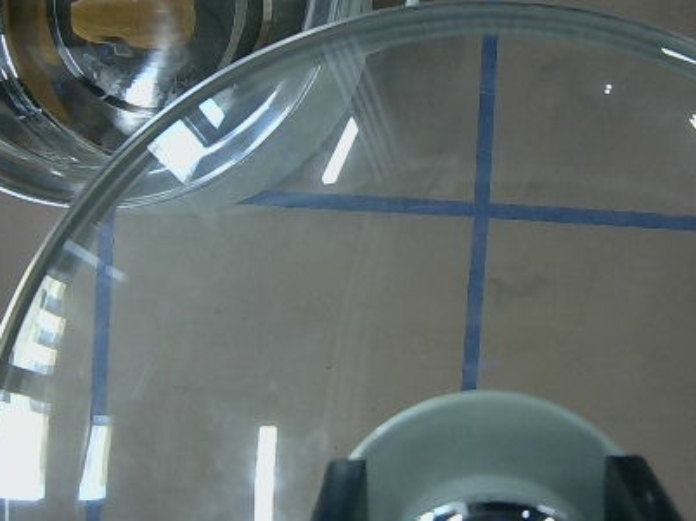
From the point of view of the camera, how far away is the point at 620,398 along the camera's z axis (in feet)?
1.634

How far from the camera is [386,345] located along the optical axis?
485 mm

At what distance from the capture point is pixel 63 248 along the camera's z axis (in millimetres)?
210

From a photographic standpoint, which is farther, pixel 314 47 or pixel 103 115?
pixel 103 115

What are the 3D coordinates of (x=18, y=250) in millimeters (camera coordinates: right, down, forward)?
(-214, -8, 547)

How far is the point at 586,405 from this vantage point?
50.2 cm

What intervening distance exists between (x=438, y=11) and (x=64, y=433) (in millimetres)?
151

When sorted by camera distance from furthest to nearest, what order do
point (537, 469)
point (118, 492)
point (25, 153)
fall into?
point (25, 153)
point (118, 492)
point (537, 469)

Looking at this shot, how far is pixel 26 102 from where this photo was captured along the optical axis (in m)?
0.462

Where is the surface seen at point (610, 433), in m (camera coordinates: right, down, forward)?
(0.165, 0.110, 0.500)

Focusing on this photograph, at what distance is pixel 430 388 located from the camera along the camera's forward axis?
498 mm

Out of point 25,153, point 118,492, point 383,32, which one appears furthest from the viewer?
point 25,153

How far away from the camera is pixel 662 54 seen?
185 millimetres

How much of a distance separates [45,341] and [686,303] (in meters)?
0.393

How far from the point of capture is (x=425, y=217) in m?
0.494

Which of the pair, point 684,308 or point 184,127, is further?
point 684,308

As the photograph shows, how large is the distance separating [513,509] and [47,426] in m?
0.140

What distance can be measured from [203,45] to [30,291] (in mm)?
302

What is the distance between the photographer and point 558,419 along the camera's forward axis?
0.492 ft

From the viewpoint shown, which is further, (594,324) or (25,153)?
(594,324)

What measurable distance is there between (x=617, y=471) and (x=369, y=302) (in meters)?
0.335

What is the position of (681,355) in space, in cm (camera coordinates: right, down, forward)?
(20.8, 6.0, 48.9)

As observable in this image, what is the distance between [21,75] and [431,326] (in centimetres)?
27.9
